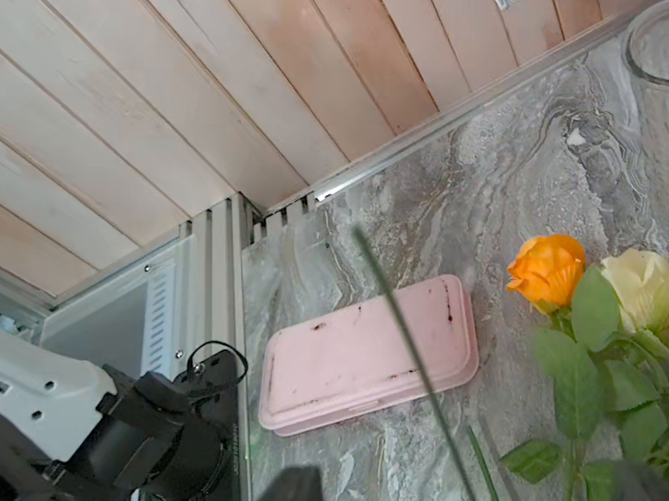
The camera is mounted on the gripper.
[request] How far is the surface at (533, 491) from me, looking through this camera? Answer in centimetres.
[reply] Roughly 43.2 centimetres.
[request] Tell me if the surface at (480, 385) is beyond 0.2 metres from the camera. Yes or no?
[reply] yes
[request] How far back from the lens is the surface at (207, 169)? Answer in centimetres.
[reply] Roughly 73.6 centimetres from the viewpoint.
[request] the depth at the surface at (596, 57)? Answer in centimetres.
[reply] Somewhere near 59.4 centimetres.
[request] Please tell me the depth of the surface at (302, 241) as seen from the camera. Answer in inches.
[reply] Around 27.5 inches.
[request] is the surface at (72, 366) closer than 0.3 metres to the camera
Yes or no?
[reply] no
